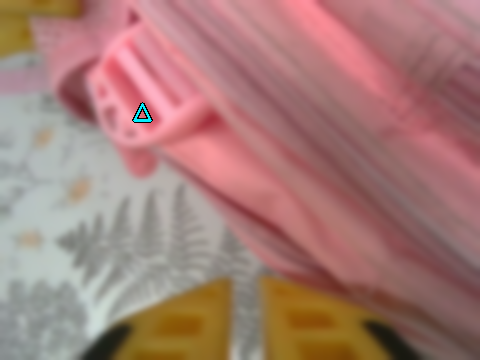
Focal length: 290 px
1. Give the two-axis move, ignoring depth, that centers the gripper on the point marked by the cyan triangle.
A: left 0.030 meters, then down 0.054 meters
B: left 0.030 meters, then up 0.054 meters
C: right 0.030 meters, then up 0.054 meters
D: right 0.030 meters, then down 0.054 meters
B
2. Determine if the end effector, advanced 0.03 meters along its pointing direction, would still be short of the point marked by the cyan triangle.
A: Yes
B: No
B
